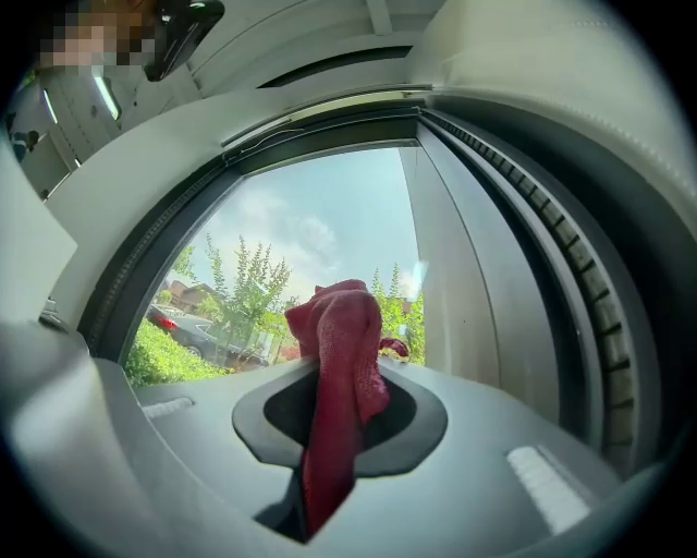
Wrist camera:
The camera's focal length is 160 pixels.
Q: Could you work out the distance between the bunched cloth seen at 338,371 and the spot at 259,160? No need to be exact.
A: 67 cm
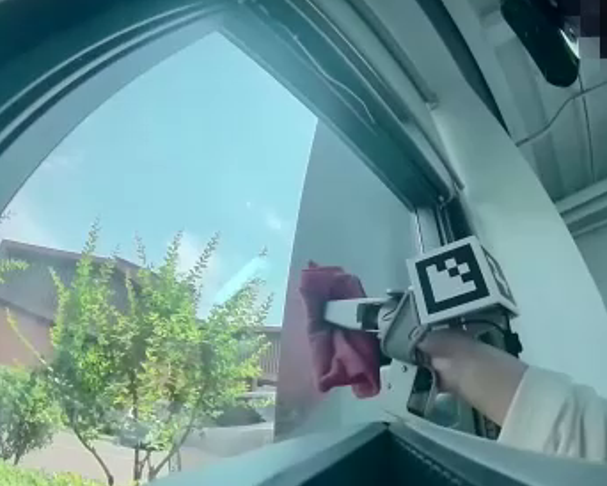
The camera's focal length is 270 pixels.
Q: Could you work out the distance between the cloth seen at 336,336 and the spot at 533,133? No need to be exact.
A: 185 cm
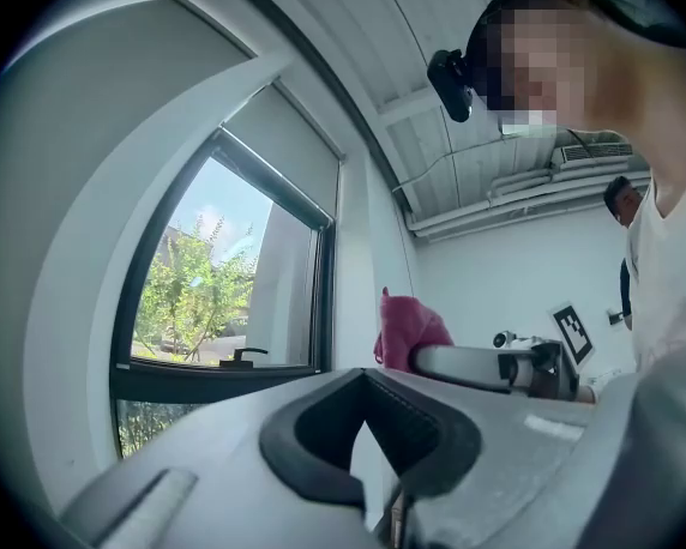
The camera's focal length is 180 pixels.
Q: Could you work out the distance between the spot at 292,180 and the red cloth seen at 407,331? No need to be exact.
A: 89 cm
